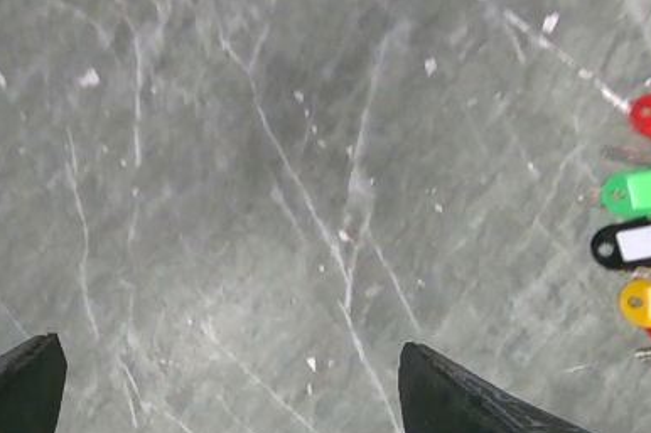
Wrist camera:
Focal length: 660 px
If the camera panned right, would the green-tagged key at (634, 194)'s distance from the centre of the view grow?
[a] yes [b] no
b
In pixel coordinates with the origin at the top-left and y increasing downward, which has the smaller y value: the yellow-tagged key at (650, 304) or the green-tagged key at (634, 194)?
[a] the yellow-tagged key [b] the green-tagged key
b
